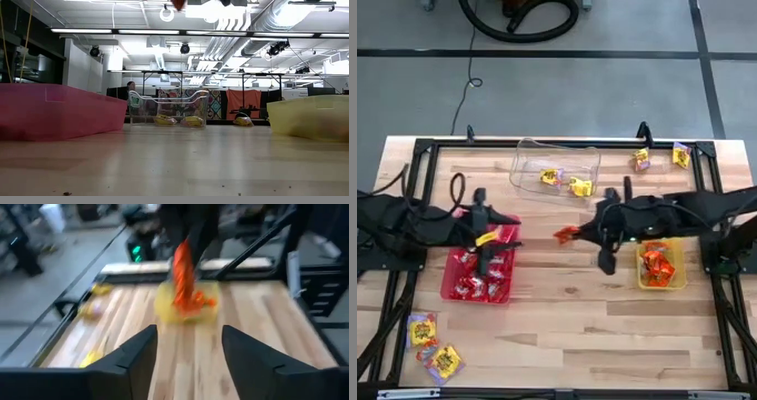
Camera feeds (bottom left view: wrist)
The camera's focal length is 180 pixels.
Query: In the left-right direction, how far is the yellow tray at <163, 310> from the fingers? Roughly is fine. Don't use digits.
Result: Left by five centimetres.
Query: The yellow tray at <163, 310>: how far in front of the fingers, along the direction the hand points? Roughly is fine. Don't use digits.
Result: Thirty-eight centimetres.
